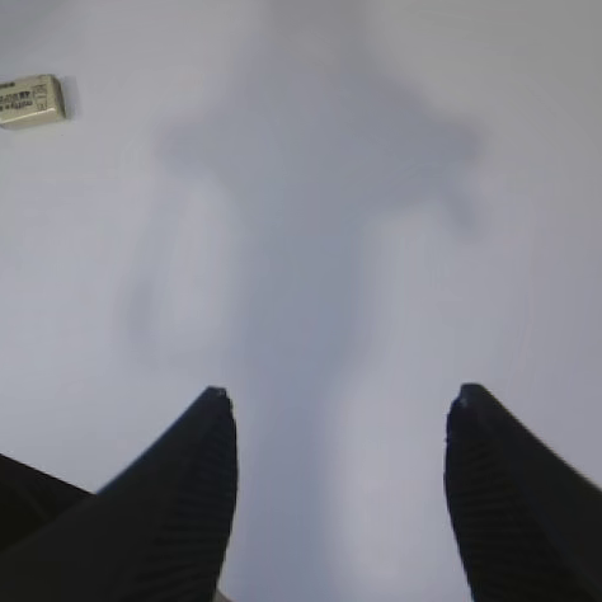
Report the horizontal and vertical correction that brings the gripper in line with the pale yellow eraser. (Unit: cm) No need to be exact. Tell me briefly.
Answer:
16 cm left and 2 cm up.
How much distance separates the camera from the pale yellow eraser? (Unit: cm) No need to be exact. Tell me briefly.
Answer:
Close to 33 cm.
